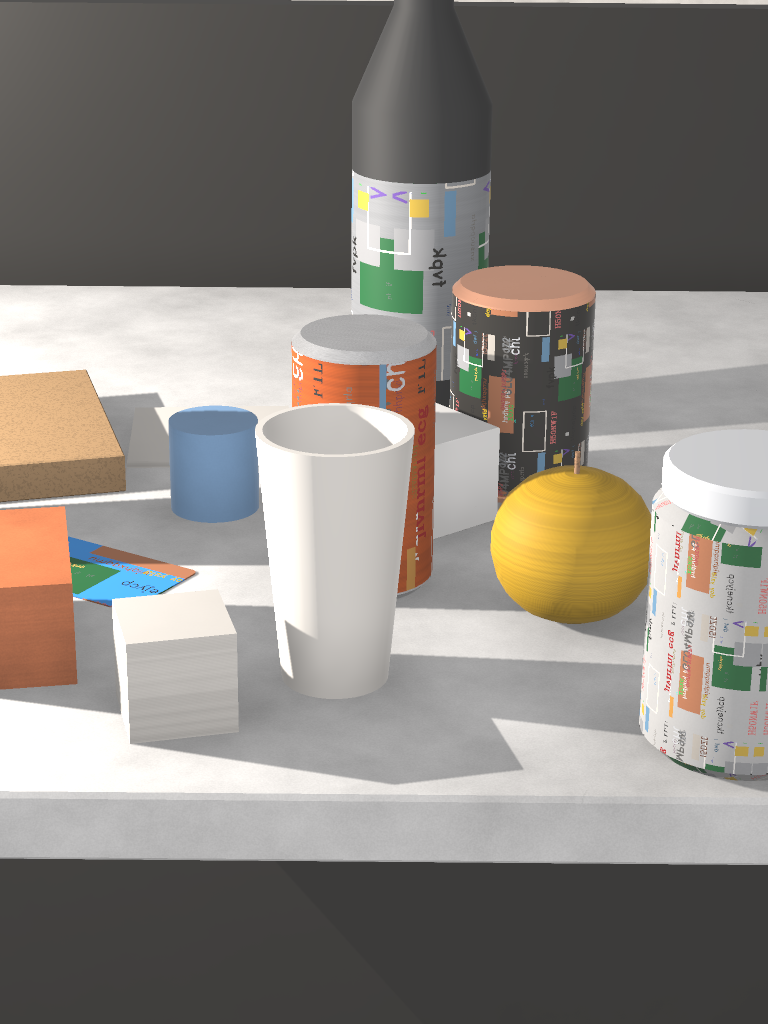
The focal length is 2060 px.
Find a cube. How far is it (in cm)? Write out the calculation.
Location: (175, 666)
Opposite edges: (169, 594), (183, 737)
Apparent span = √((183 − 169)² + (737 − 594)²) = 144 px
Real span ≈ 6.0 cm
Depth = focal length × real span / apparent span = 2060 × 6.0 / 144 = 85.8 cm
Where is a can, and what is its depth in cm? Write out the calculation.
Location: (525, 364)
Opposite edges: (450, 381), (590, 386)
Apparent span = √((590 − 450)² + (386 − 381)²) = 140 px
Real span ≈ 7.2 cm
Depth = focal length × real span / apparent span = 2060 × 7.2 / 140 = 105.9 cm
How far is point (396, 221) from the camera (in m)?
1.101
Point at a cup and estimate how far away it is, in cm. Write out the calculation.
Location: (334, 540)
Opposite edges: (335, 403), (335, 698)
Apparent span = 698 − 403 = 295 px
Real span ≈ 12.5 cm
Depth = focal length × real span / apparent span = 2060 × 12.5 / 295 = 87.3 cm
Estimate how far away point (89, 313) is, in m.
1.387
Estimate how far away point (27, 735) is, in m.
0.834
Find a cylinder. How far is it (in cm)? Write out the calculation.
Location: (213, 464)
Opposite edges: (212, 406), (215, 522)
Apparent span = √((215 − 212)² + (522 − 406)²) = 116 px
Real span ≈ 6.2 cm
Depth = focal length × real span / apparent span = 2060 × 6.2 / 116 = 110.1 cm
